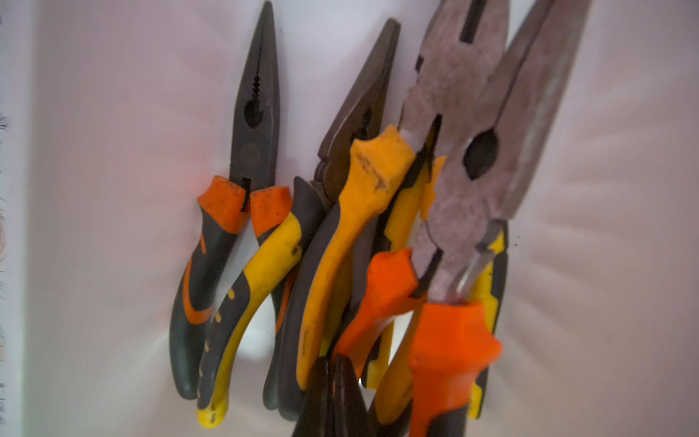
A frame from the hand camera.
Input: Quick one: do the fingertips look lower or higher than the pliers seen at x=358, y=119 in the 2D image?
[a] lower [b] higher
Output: a
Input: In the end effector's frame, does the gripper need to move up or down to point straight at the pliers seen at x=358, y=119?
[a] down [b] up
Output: b
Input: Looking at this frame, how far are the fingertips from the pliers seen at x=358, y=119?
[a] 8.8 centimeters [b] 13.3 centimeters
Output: a
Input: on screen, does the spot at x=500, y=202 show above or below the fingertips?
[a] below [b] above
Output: b
